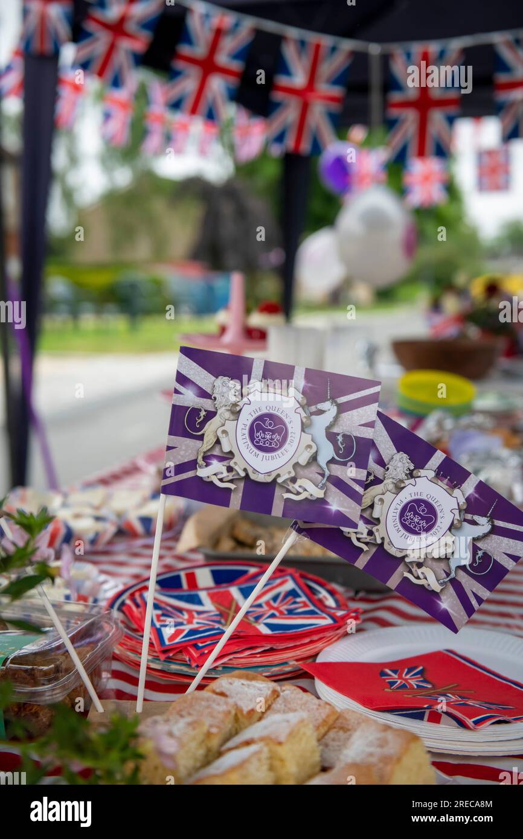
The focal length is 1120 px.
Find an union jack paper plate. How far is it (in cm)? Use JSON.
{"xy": [211, 609], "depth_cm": 113.7}
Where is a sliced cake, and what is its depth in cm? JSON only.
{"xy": [376, 750], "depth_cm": 85.2}
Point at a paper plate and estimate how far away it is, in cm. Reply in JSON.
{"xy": [219, 580], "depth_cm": 121.4}
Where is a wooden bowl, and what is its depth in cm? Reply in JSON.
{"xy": [449, 355], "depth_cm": 265.1}
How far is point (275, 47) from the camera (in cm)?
293.9
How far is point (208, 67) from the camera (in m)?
2.85
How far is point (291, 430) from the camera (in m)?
0.93
